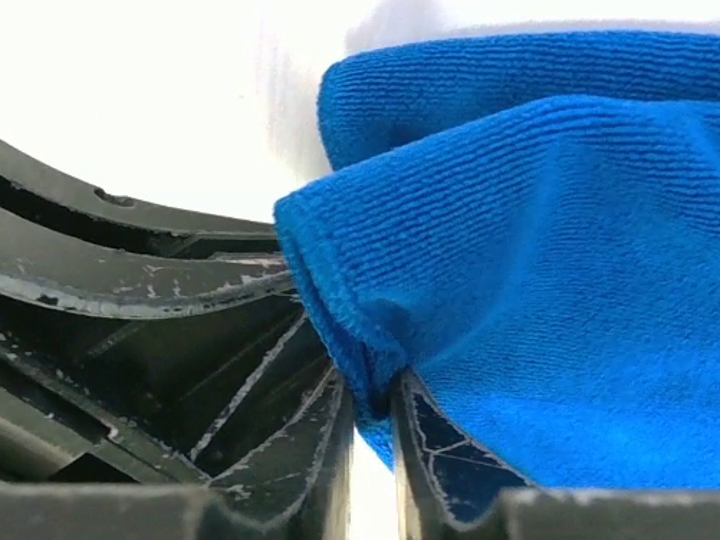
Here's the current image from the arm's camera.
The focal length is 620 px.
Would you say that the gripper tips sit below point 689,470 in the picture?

no

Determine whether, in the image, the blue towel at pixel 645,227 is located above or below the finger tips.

above

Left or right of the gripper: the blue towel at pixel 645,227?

right

